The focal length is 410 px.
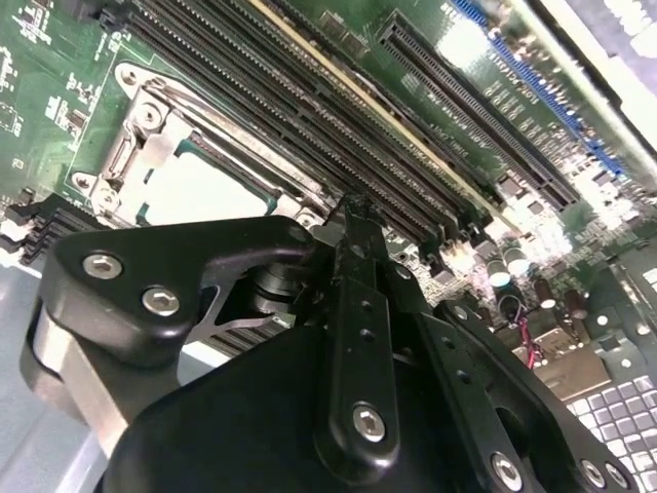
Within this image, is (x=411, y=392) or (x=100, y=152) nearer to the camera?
(x=411, y=392)

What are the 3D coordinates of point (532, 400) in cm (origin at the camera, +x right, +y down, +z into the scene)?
(4.6, 3.5, 9.1)

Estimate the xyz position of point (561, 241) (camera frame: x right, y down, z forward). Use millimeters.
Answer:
(95, -1, 165)

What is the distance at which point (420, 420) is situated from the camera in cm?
7.5

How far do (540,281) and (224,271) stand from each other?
0.145 meters

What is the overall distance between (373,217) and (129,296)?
0.095 m

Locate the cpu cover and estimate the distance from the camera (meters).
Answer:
(144, 134), 0.149 meters

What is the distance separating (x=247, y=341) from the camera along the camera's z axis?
221 millimetres

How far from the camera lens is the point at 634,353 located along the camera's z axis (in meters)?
0.159

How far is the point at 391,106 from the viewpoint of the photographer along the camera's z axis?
0.137m

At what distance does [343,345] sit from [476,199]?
0.102 m

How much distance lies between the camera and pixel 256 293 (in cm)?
10.7

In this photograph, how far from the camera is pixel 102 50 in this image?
13.6 centimetres

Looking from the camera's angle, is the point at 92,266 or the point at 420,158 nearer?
the point at 92,266

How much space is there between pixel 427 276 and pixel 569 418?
0.098 m

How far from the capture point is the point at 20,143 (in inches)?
6.38

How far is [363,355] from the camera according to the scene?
0.249ft
